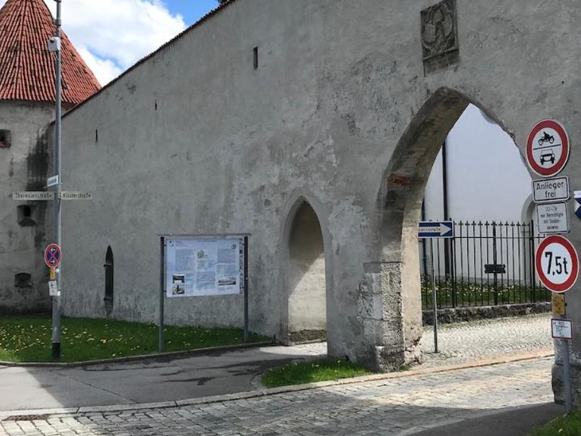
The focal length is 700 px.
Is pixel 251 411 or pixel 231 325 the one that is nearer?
pixel 251 411

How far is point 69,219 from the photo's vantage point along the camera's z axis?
29368mm

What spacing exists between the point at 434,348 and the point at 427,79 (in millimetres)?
5984

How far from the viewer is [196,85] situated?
767 inches

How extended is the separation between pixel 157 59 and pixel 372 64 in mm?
11412

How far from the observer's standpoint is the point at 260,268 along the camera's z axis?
653 inches

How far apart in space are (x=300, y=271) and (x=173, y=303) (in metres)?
6.30

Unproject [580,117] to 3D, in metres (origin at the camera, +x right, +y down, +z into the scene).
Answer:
(3.58, -1.24, 8.57)

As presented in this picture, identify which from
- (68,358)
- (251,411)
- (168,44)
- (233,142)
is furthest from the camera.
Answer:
(168,44)

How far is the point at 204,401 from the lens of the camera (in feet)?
33.6

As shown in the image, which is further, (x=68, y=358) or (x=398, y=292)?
(x=68, y=358)

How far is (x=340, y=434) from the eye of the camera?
8014 millimetres

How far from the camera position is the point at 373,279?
480 inches

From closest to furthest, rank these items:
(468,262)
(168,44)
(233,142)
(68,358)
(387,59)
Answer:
(387,59) < (68,358) < (233,142) < (168,44) < (468,262)

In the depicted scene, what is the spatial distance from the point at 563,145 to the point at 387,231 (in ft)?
18.0

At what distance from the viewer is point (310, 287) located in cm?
1581

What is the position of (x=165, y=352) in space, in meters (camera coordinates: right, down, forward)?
(-2.63, 2.82, 15.01)

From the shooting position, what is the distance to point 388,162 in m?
11.8

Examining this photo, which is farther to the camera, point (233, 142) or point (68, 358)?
point (233, 142)

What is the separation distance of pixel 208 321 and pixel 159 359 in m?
4.51

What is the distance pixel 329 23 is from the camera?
13.6 metres

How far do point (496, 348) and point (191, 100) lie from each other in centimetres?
1064

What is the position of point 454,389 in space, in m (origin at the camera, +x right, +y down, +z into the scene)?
(2.43, 2.53, 10.54)
